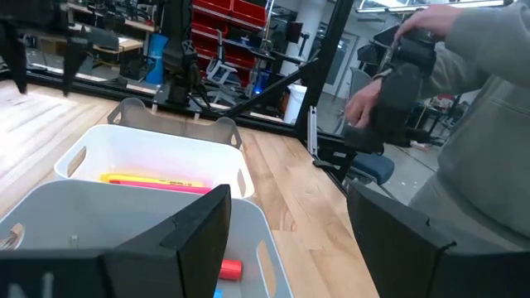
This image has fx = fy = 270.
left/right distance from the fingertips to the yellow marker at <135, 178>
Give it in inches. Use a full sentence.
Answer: The sideways correction needed to align the end effector with the yellow marker at <135, 178> is 7.8 inches left.
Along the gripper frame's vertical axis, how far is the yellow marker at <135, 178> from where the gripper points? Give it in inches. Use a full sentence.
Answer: For the arm to point straight at the yellow marker at <135, 178>, its up/down shift in gripper coordinates is 4.3 inches down.
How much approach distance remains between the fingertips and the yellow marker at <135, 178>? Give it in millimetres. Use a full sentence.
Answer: Only counting the approach direction, the yellow marker at <135, 178> is forward of the fingertip plane by 246 millimetres.
